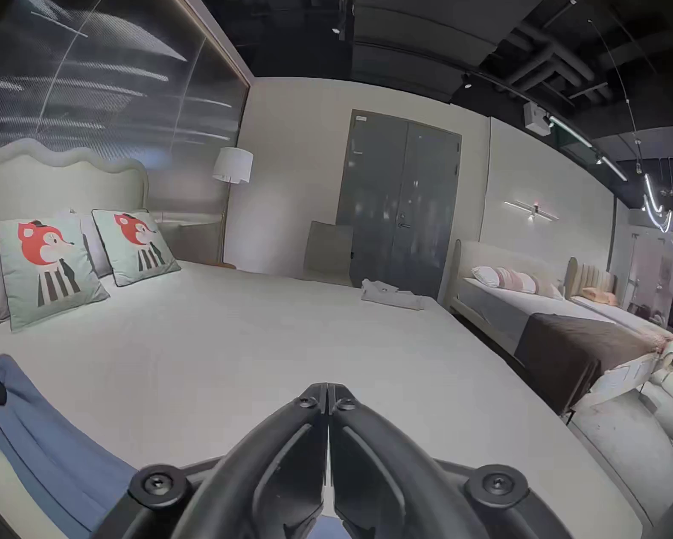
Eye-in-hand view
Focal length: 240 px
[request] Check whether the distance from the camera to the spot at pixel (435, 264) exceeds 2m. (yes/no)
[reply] yes
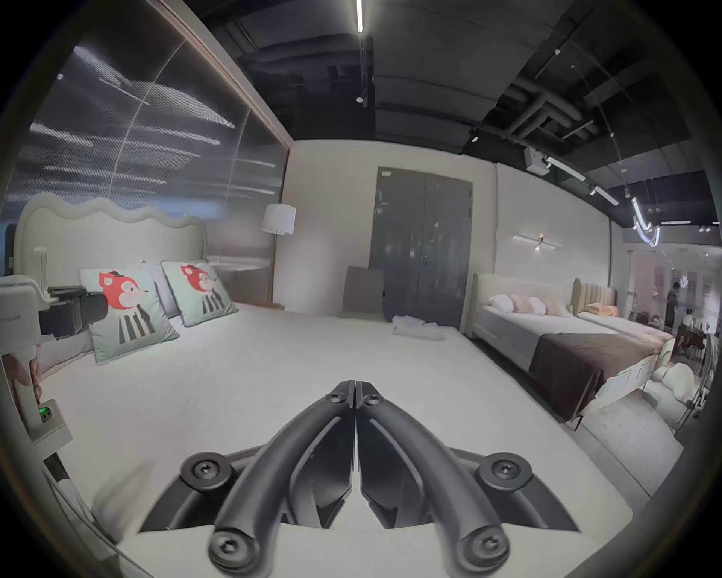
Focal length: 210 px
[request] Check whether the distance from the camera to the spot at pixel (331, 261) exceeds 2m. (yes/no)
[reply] yes
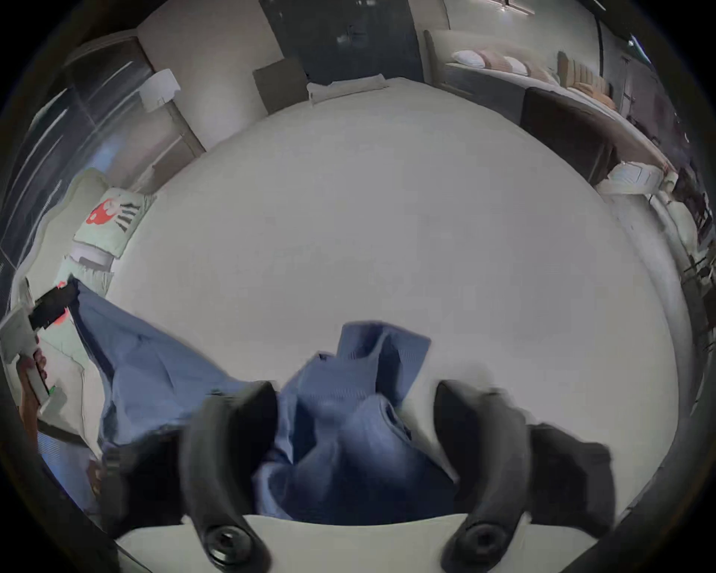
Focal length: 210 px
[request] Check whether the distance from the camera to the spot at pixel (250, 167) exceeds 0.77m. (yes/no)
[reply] no
